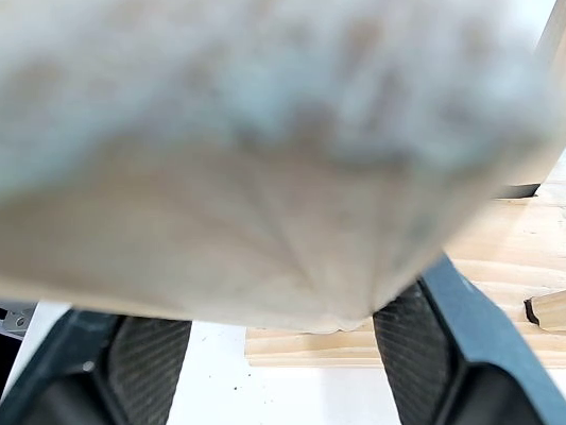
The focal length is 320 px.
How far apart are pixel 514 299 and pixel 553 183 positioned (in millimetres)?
103

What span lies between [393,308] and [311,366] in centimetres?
15.4

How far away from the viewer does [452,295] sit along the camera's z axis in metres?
0.06

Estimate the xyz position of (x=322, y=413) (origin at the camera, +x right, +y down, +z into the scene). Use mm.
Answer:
(23, 117, 190)

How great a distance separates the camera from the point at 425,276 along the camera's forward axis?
6.6 cm

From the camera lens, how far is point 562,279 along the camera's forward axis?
213mm

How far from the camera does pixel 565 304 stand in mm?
197

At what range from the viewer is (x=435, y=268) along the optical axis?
67 mm

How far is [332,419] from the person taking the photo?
188 mm

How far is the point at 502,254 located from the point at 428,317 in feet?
0.69

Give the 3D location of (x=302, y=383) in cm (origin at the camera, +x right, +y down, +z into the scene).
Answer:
(1.2, 10.5, 20.1)

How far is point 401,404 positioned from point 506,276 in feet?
0.63

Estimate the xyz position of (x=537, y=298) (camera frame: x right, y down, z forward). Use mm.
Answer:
(162, 55, 210)

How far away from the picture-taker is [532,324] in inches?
8.08

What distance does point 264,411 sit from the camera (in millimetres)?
196

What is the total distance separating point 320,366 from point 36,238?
184mm

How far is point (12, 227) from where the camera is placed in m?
0.06
